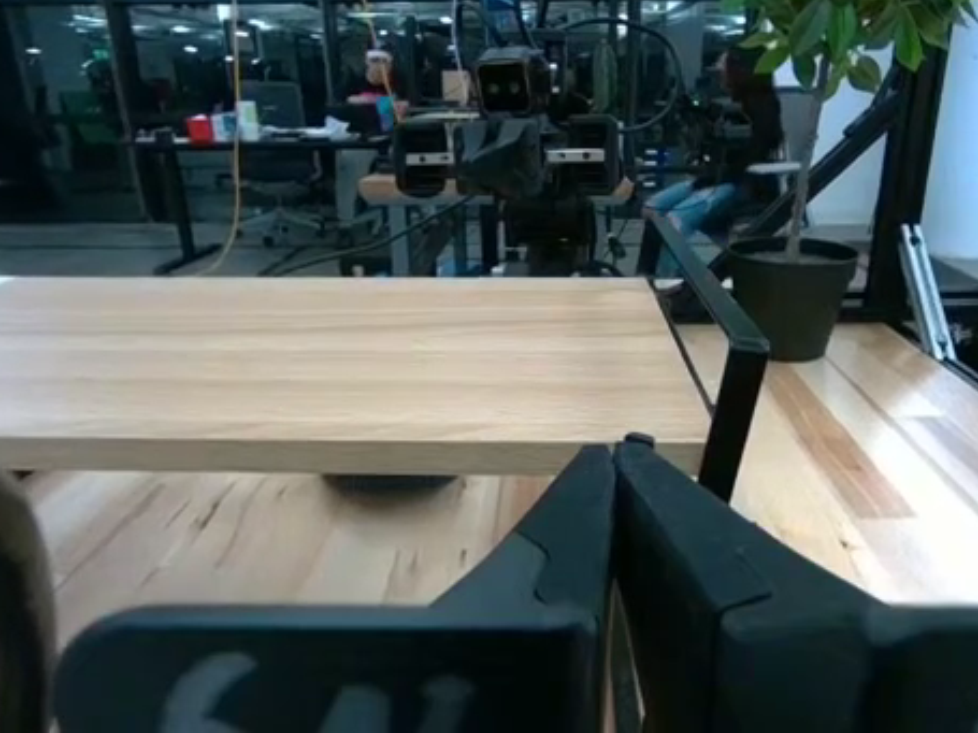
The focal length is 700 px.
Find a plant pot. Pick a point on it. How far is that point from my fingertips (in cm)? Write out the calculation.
Where the fingertips would meet: pixel (618, 474), depth: about 11.0 cm
Plant pot: pixel (789, 293), depth: about 62.1 cm
Ahead = object depth - fingertip depth = 62.1 - 11.0 = 51.1 cm
Right of the fingertips: about 20.1 cm
Down from the fingertips: about -7.2 cm
Distance = sqrt(ahead^2 + right^2 + down^2) = sqrt(51.1^2 + 20.1^2 + (-7.2)^2) = 55.4 cm
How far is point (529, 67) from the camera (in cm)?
55.6
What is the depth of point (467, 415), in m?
0.216
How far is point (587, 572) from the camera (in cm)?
6.4
